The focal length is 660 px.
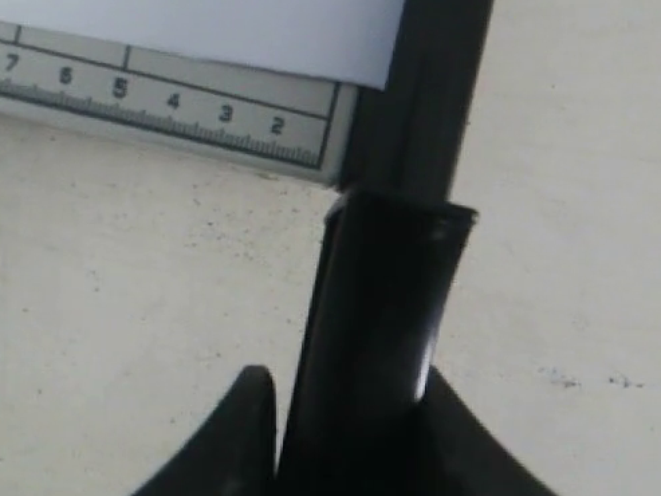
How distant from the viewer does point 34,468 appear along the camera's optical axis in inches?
6.61

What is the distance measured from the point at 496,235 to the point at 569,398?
0.152 feet

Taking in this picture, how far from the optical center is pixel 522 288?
0.17 metres

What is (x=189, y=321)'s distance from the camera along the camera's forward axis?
0.17m

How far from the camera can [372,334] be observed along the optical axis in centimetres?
9.6

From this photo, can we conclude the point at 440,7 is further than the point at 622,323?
No

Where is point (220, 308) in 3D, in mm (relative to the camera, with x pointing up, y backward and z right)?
(-15, -167, -28)

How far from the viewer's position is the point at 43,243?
0.16 meters

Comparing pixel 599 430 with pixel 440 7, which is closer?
pixel 440 7

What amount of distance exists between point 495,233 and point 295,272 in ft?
0.17

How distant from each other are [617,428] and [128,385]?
4.94 inches

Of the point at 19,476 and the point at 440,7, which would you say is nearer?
the point at 440,7

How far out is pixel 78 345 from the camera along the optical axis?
0.17 meters

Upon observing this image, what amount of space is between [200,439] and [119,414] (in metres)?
0.09

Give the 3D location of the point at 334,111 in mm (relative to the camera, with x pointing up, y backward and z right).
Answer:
(26, -126, 1)

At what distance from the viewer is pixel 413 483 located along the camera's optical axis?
0.327 ft

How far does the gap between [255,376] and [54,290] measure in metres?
0.08

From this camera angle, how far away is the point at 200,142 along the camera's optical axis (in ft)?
0.42

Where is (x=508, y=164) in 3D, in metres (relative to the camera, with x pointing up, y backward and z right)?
(0.021, -0.167, 0.045)

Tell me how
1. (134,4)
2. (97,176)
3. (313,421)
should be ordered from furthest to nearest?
(97,176) → (134,4) → (313,421)

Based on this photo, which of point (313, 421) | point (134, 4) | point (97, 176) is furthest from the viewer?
point (97, 176)

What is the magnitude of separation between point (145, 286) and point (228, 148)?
0.06 m

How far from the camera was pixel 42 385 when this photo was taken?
16.7 centimetres
